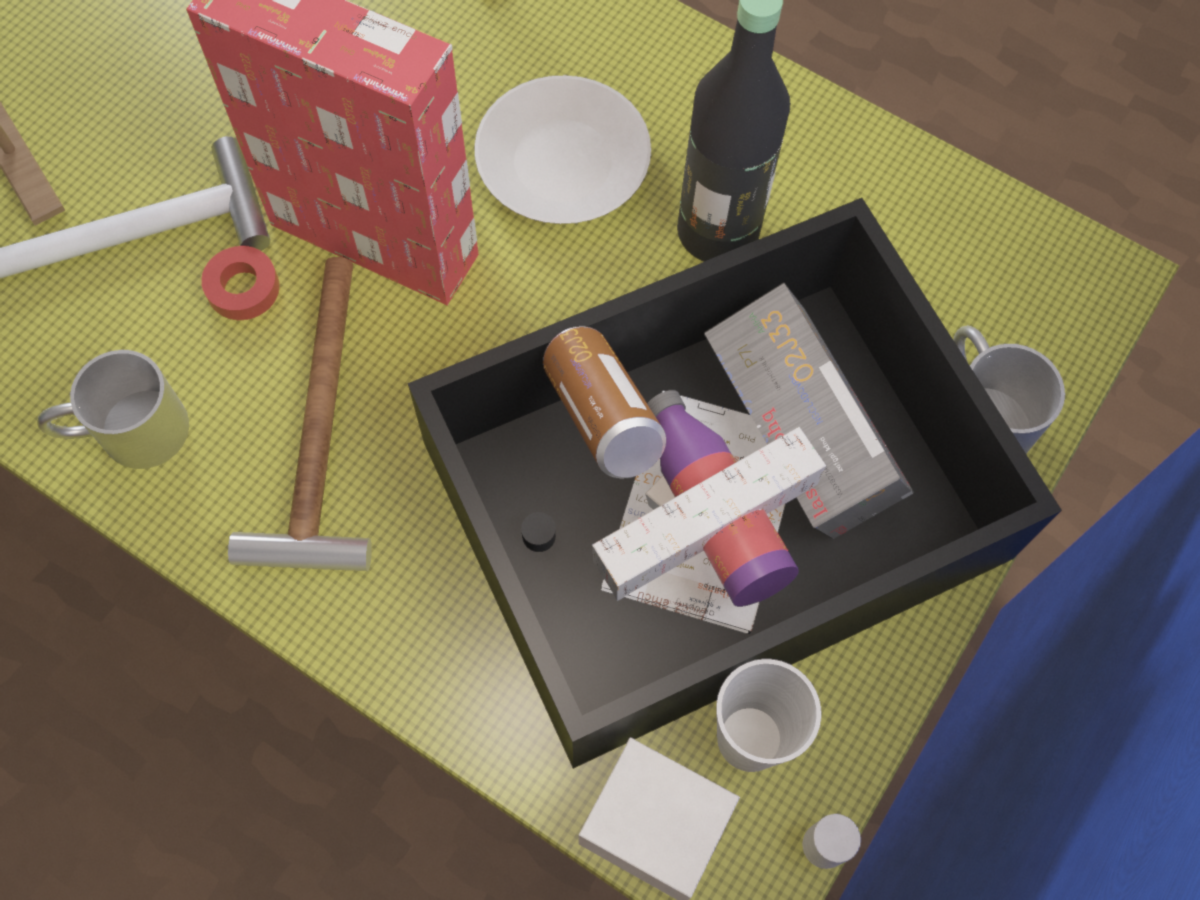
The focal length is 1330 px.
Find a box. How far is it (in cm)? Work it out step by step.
Location: (813, 402)
Edge pixels: (743, 308), (868, 517)
Span in pixels = √((868 - 743)² + (517 - 308)²) = 244 px
Real span ≈ 19.6 cm
Distance from the camera = focal length × real span / span in pixels = 1330 × 19.6 / 244 = 106.8 cm
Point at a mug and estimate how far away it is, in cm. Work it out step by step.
Location: (122, 404)
Edge pixels: (76, 376), (167, 460)
Span in pixels = √((167 - 76)² + (460 - 376)²) = 124 px
Real span ≈ 9.8 cm
Distance from the camera = focal length × real span / span in pixels = 1330 × 9.8 / 124 = 105.1 cm
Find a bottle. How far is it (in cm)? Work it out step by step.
Location: (734, 139)
Edge pixels: (690, 123), (783, 136)
Span in pixels = √((783 - 690)² + (136 - 123)²) = 94 px
Real span ≈ 7.3 cm
Distance from the camera = focal length × real span / span in pixels = 1330 × 7.3 / 94 = 103.3 cm
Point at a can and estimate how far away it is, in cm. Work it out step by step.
Location: (604, 403)
Edge pixels: (573, 419), (633, 385)
Span in pixels = √((633 - 573)² + (419 - 385)²) = 69 px
Real span ≈ 5.0 cm
Distance from the camera = focal length × real span / span in pixels = 1330 × 5.0 / 69 = 96.4 cm
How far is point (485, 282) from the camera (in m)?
1.19
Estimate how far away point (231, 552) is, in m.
1.06
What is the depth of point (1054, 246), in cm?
121.2
